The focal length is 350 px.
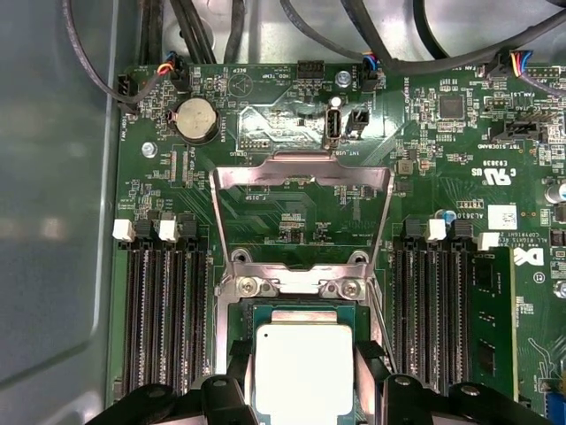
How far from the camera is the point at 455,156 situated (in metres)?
0.165

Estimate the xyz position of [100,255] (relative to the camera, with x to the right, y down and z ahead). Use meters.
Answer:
(-0.085, 0.018, 0.162)

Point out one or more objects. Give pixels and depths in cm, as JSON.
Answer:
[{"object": "cpu", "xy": [303, 367], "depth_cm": 14.5}]

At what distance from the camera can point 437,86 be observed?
0.552 feet

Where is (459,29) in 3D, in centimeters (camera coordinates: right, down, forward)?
(9.3, -9.9, 18.3)

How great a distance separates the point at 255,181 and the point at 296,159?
0.88 inches

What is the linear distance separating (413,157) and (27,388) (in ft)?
0.588

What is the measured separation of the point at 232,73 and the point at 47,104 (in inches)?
3.25

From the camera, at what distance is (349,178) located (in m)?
0.166

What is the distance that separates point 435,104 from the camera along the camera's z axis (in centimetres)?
16.8

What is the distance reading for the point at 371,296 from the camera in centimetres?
15.9

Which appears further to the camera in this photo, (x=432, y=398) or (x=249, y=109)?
(x=249, y=109)

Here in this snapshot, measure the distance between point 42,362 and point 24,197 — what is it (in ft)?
0.199

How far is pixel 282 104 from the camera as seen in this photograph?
171 mm

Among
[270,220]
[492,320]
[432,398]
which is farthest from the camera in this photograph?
[270,220]

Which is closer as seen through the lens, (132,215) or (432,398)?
(432,398)

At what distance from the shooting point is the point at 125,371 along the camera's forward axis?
0.531 ft

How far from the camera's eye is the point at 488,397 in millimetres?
97
